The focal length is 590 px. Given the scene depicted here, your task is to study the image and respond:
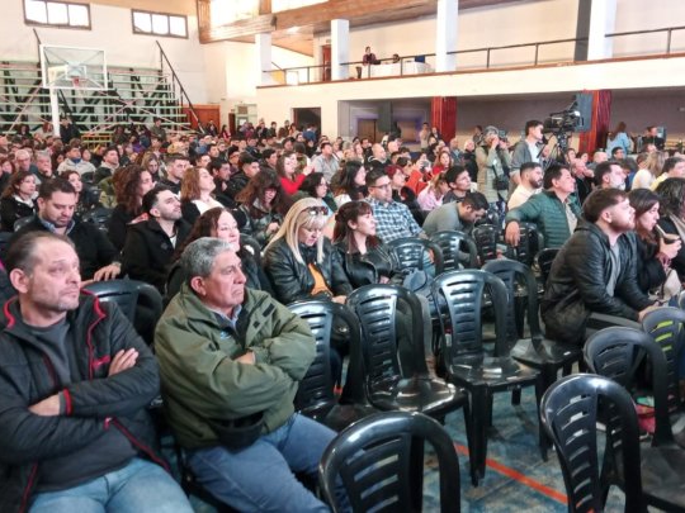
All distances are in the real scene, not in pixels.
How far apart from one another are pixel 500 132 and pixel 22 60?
1575cm

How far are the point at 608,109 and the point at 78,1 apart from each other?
1683 cm

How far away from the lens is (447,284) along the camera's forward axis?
3.10m

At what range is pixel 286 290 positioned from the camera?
10.7 ft

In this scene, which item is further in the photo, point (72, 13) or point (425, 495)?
point (72, 13)

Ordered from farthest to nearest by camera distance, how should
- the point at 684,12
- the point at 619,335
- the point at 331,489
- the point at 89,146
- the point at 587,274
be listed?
the point at 89,146 > the point at 684,12 > the point at 587,274 > the point at 619,335 > the point at 331,489

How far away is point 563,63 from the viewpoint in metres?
11.4

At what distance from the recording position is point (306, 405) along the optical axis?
255cm

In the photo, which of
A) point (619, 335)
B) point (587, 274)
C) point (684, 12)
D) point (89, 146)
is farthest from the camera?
point (89, 146)

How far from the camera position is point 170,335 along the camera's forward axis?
203 centimetres

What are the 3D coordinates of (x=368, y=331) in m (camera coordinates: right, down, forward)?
(0.13, 0.36, 2.83)

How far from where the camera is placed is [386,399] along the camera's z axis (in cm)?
263

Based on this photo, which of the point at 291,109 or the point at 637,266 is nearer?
the point at 637,266

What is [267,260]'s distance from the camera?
3281mm

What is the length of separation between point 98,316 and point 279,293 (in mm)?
1406

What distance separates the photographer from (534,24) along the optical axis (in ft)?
48.4

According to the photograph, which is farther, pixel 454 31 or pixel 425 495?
pixel 454 31

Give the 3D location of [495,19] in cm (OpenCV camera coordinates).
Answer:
(405, -629, 1562)

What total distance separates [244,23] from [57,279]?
19700 mm

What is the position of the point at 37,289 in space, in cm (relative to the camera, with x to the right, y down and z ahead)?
(-94, 10, 184)

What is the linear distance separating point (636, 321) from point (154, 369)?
8.20 ft

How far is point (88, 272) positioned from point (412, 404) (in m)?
2.40

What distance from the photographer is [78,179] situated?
5.89m
